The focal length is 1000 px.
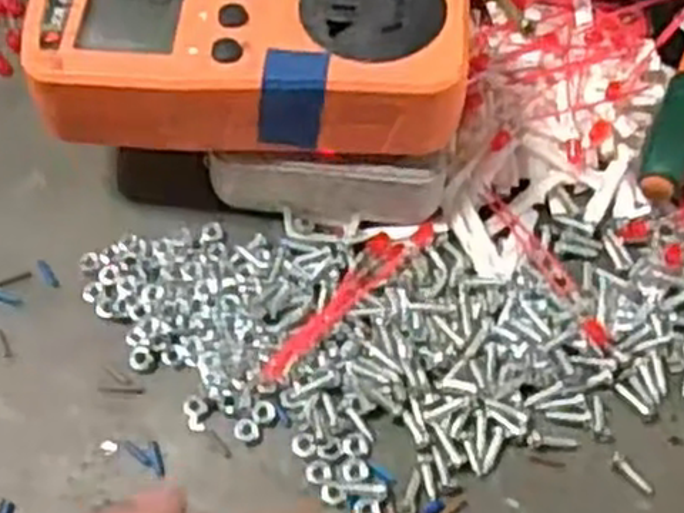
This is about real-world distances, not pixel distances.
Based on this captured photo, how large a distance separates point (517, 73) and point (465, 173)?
4.5 centimetres

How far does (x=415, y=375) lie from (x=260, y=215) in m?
0.075

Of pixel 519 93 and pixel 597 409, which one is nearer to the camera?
pixel 597 409

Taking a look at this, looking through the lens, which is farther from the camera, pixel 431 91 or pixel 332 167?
pixel 332 167

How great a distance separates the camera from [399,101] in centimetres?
27.8

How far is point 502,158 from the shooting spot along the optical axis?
0.333 m

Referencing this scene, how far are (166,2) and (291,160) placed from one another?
0.196ft

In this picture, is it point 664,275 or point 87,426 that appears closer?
point 87,426

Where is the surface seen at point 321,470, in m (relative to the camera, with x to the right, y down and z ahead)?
(-0.006, 0.061, 0.282)

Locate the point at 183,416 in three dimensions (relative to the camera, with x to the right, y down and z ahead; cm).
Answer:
(-4.7, 4.7, 29.1)

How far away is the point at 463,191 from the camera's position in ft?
1.066

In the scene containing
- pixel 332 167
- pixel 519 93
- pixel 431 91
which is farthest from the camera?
pixel 519 93

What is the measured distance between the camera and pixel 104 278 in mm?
312

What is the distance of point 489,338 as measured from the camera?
30.2cm

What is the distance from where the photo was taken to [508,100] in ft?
1.120

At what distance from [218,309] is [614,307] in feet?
0.399

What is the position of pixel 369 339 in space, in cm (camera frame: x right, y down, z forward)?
(0.8, 2.5, 29.9)

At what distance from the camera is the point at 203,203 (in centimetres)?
32.8

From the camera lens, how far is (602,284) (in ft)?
1.046

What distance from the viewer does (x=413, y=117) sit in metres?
0.282

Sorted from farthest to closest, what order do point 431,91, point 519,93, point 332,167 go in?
point 519,93 > point 332,167 > point 431,91
